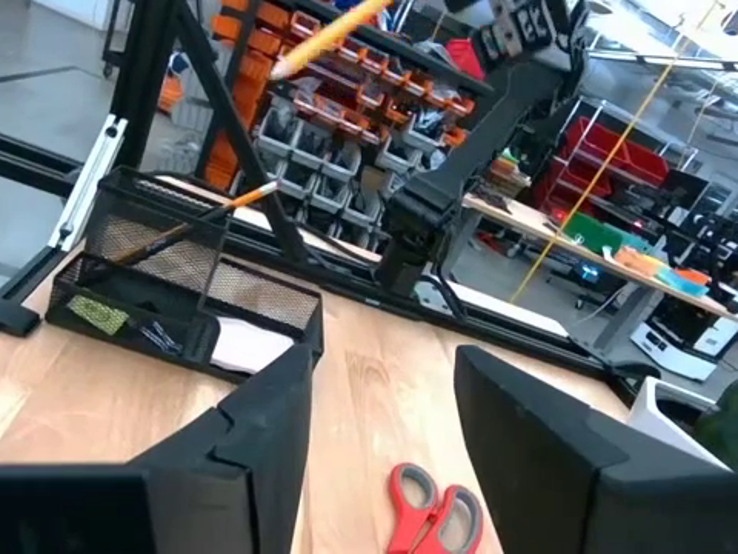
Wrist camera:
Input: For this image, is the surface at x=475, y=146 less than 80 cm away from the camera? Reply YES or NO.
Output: YES.
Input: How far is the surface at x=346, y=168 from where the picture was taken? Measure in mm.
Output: 2233 mm.
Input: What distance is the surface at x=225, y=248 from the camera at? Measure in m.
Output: 0.577 m.
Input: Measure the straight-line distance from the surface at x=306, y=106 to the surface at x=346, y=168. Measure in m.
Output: 0.315 m.
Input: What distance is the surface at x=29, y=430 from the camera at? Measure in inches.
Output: 10.8 in.
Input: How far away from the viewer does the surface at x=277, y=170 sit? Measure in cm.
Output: 216.5 cm.
